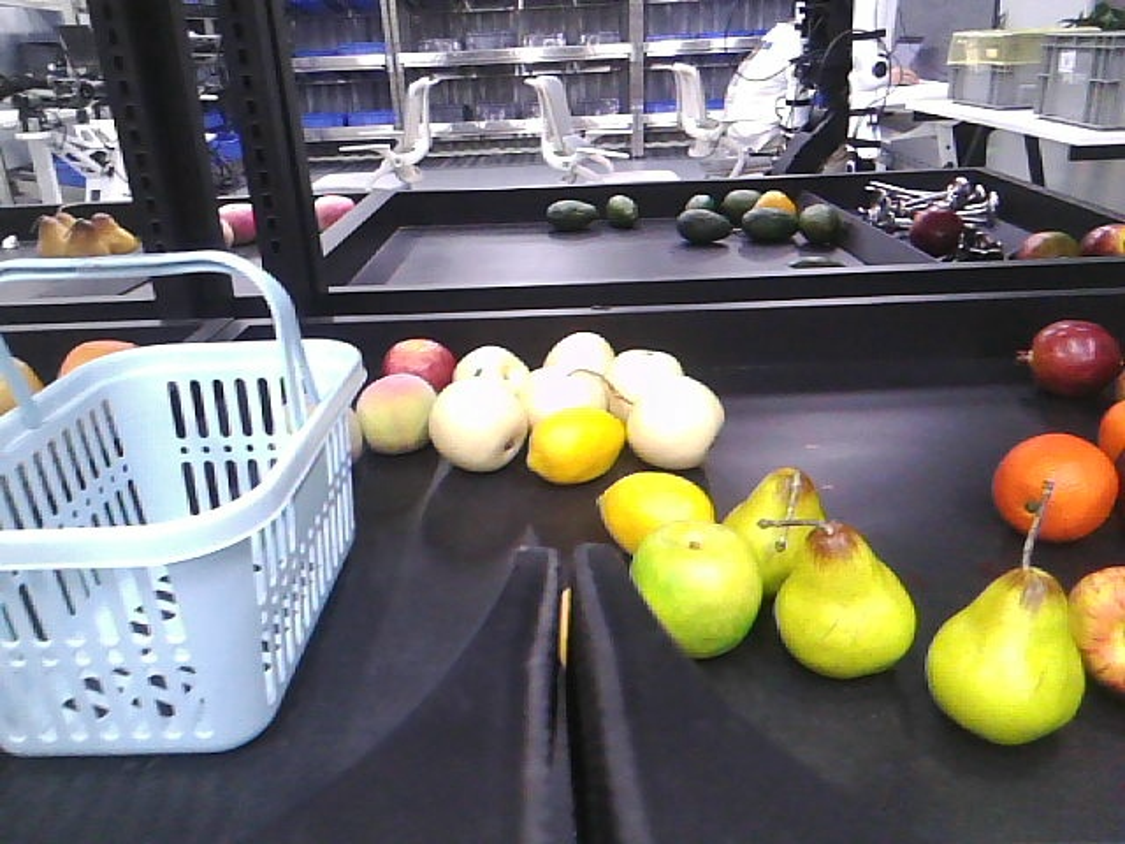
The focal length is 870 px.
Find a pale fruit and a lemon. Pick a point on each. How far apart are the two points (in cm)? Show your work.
Pale fruit: at (479, 421), depth: about 73.2 cm
Lemon: at (575, 443), depth: about 71.1 cm
Gap in the image plane: about 8.3 cm
Depth gap = 73.2 - 71.1 = 2.1 cm
Straight-line distance = sqrt(gap in the image plane^2 + depth gap^2) = sqrt(8.3^2 + 2.1^2) = 8.6 cm
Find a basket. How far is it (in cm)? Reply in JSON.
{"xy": [224, 545], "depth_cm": 40.1}
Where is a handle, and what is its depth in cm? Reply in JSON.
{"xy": [204, 259], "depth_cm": 47.0}
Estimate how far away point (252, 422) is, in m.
0.66
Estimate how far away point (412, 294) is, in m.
1.06
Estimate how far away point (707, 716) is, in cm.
7.8
